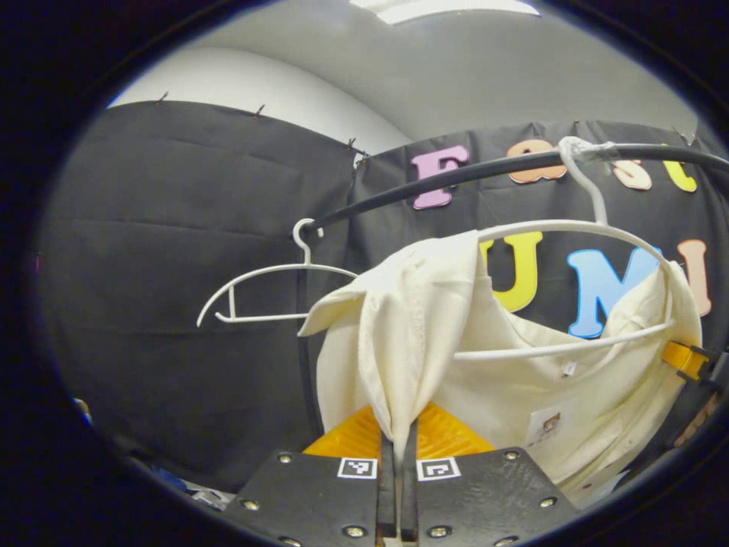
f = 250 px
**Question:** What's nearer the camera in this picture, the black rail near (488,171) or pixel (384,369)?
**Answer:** Pixel (384,369).

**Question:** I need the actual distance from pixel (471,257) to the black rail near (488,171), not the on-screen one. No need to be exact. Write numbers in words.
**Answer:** Six inches.

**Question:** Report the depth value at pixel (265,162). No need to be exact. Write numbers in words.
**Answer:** Thirty-six inches.

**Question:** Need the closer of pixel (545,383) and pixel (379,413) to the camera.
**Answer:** Pixel (379,413).

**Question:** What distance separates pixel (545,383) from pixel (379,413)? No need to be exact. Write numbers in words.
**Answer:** Seven inches.

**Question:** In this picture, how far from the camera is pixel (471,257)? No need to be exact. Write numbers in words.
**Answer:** Five inches.

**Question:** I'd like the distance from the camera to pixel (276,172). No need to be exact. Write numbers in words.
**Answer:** Thirty-eight inches.

